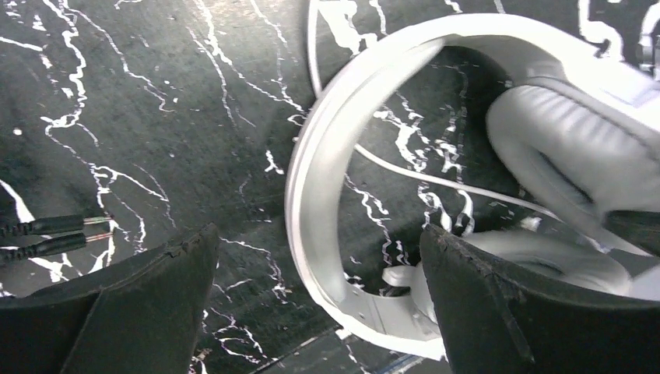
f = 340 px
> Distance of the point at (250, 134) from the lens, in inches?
Maybe 7.3in.
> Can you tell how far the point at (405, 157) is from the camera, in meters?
Roughly 0.211m from the viewpoint.
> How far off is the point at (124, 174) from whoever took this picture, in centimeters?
It's about 18.0cm away.
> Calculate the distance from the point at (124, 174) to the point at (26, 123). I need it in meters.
~0.048m
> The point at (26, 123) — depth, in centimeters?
Around 16.2cm.
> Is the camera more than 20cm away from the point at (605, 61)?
Nope.
